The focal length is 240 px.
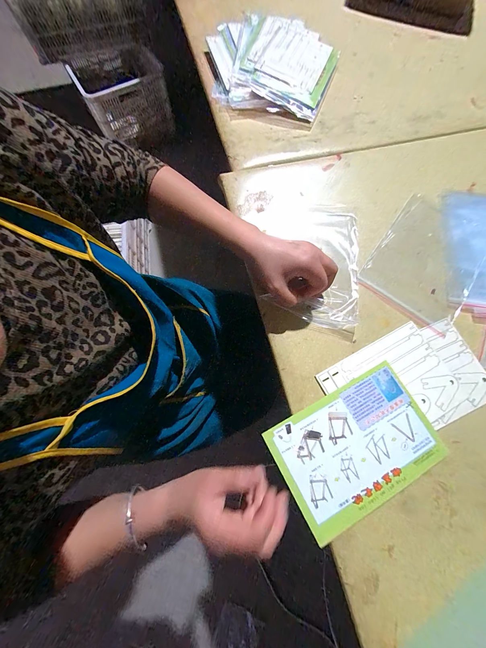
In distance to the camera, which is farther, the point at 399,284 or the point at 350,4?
the point at 350,4

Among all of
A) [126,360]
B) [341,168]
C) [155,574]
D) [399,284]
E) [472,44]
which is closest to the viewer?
[126,360]

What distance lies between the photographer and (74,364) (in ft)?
0.724

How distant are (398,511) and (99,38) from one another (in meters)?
1.985

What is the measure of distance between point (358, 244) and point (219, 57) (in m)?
0.528

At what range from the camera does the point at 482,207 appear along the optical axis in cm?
44.3

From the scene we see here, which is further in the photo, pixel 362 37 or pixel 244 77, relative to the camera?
pixel 362 37

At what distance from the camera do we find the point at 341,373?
0.344 metres

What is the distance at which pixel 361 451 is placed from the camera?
315 mm

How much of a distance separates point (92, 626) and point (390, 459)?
1135 mm

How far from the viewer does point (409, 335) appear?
0.365 meters

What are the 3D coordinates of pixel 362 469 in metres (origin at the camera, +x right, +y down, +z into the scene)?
(0.156, 0.189, 0.309)

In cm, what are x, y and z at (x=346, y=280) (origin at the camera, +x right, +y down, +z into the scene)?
(17.1, -7.1, 39.2)

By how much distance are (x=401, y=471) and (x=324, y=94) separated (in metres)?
0.693

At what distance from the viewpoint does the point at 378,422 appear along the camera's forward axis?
0.327 meters

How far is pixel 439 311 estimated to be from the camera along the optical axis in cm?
38.1

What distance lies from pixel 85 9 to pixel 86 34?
0.077m

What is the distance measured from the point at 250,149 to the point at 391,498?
0.622 meters

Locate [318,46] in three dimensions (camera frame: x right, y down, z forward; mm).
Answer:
(169, -618, 530)

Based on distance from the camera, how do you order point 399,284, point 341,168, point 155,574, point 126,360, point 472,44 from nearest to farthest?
point 126,360 < point 399,284 < point 341,168 < point 472,44 < point 155,574

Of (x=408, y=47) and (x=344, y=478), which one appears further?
(x=408, y=47)

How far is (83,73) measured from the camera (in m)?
1.198

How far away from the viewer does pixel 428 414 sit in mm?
332
